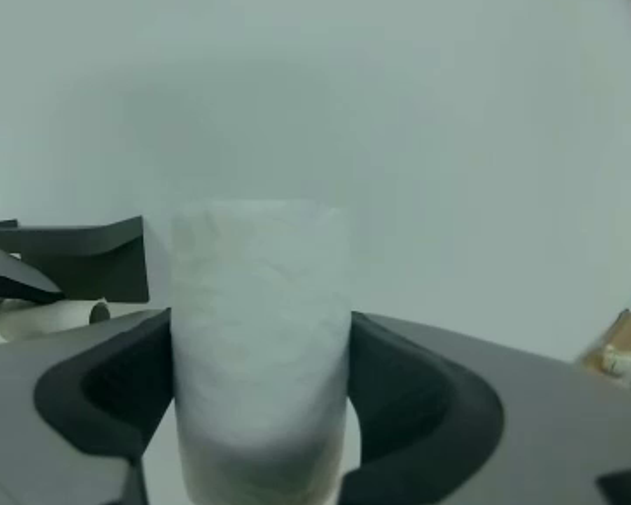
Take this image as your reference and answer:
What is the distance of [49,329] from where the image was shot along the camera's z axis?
0.150m

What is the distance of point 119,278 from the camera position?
24.4cm

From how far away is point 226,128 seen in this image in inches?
9.37

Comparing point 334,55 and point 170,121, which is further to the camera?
point 334,55

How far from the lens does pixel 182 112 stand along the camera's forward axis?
221 mm

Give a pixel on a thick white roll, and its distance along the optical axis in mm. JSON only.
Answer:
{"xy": [261, 345], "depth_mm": 91}

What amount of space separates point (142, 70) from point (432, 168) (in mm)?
364

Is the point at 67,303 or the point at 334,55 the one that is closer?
the point at 67,303

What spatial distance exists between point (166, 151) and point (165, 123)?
0.099 ft

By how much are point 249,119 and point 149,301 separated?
0.746 ft

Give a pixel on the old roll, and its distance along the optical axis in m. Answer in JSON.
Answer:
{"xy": [46, 317], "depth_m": 0.152}

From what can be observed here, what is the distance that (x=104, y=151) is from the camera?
0.681 ft

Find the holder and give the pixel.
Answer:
(53, 252)

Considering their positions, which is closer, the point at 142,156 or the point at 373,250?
the point at 142,156

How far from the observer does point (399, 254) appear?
0.327m

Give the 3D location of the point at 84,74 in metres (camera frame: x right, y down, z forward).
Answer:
(-0.252, -0.182, 0.176)

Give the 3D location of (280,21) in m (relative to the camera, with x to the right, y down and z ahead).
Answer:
(-0.032, -0.257, 0.223)

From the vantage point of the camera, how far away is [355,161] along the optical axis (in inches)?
11.22

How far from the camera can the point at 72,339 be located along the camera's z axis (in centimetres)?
6.3

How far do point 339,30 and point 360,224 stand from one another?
23.5 centimetres
